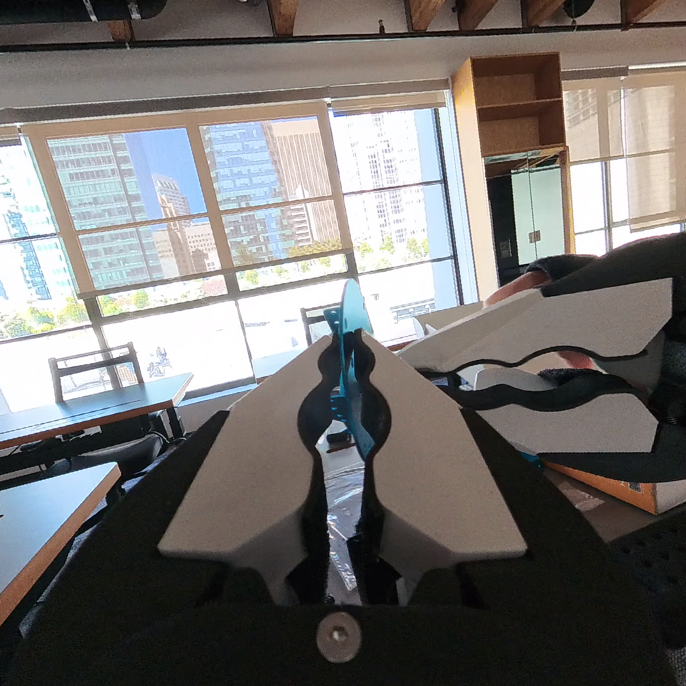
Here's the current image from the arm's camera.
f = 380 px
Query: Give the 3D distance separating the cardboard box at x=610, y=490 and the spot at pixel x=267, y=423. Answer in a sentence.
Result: It comes to 0.585 m.
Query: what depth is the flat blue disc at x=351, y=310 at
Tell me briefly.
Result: Roughly 0.145 m from the viewpoint.
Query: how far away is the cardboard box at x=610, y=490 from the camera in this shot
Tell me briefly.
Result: Close to 0.495 m.
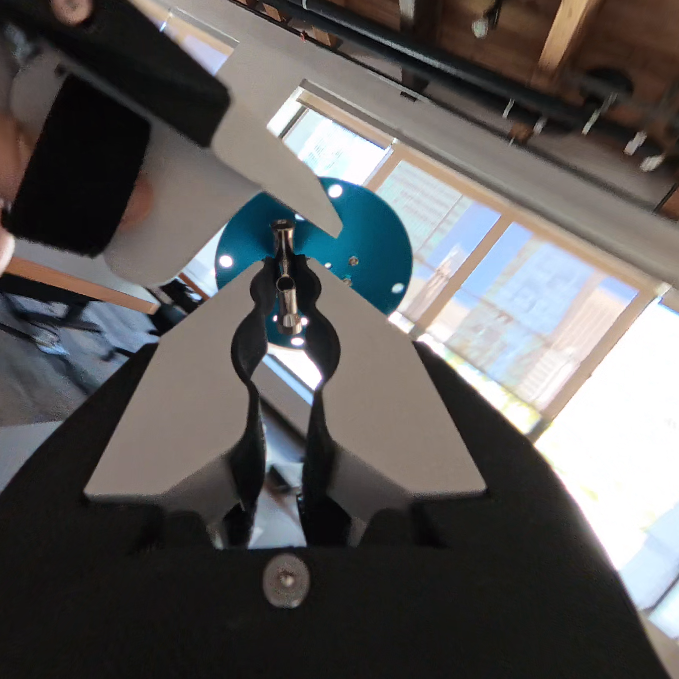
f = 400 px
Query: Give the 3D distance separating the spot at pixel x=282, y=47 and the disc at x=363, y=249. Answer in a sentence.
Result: It comes to 4.960 m.
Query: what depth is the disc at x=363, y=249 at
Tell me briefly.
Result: Roughly 0.160 m from the viewpoint.
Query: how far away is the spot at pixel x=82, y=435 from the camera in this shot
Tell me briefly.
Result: Close to 0.070 m.
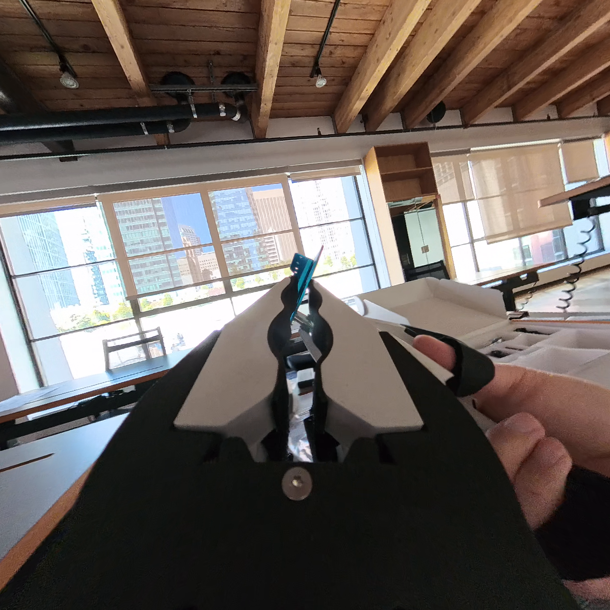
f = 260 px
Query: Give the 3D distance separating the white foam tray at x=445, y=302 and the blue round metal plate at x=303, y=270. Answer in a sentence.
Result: It comes to 0.948 m.
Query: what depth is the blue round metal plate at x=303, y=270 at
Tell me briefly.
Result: Roughly 0.137 m from the viewpoint.
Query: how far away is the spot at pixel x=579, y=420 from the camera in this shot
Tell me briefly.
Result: Close to 0.120 m.
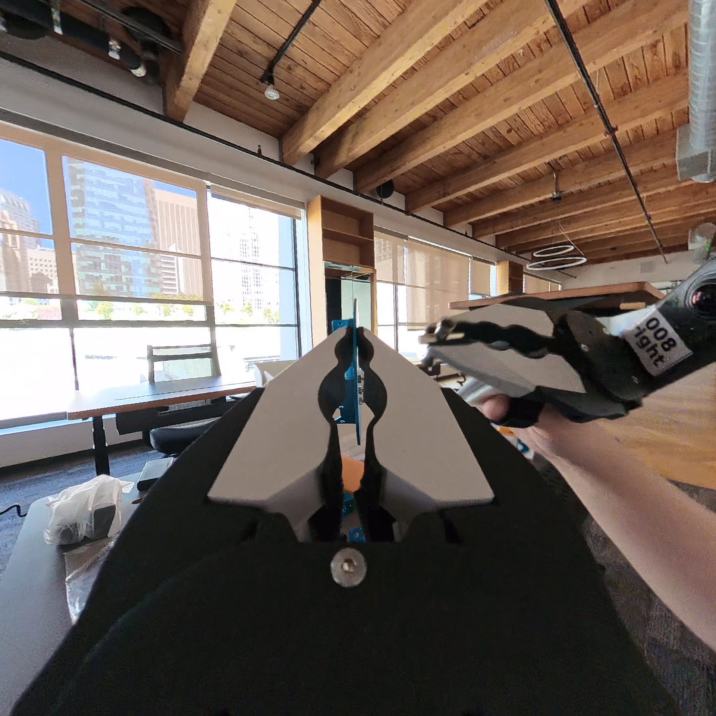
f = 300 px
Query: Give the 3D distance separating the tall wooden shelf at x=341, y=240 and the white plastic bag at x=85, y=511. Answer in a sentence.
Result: It comes to 4.326 m.
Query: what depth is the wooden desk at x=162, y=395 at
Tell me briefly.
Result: Roughly 1.423 m from the viewpoint.
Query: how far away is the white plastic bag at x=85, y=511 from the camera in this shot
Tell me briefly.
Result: Close to 0.476 m.
